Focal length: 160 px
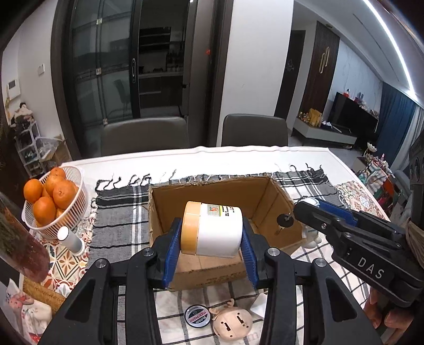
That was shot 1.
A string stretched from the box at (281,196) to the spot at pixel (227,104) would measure 129 centimetres.
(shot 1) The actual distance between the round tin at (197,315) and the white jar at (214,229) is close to 24 centimetres.
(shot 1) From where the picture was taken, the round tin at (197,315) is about 22 centimetres away.
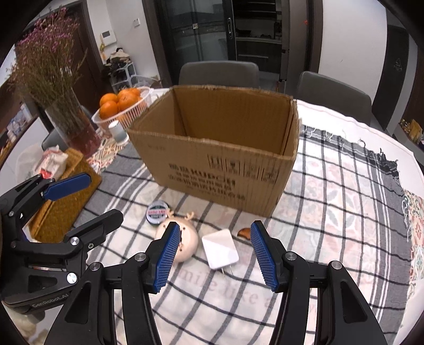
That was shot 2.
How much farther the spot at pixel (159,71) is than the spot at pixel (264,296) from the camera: 123 centimetres.
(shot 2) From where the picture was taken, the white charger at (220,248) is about 22 centimetres away.
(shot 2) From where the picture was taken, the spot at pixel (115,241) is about 26 centimetres away.
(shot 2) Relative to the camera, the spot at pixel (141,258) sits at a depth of 7 centimetres.
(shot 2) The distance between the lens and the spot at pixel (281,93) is 143 centimetres.
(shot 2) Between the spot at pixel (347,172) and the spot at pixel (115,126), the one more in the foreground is the spot at pixel (347,172).
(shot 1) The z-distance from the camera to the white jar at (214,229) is 10 centimetres.
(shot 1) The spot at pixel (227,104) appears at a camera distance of 136 centimetres.
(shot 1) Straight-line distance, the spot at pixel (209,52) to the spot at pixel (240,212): 160 centimetres.
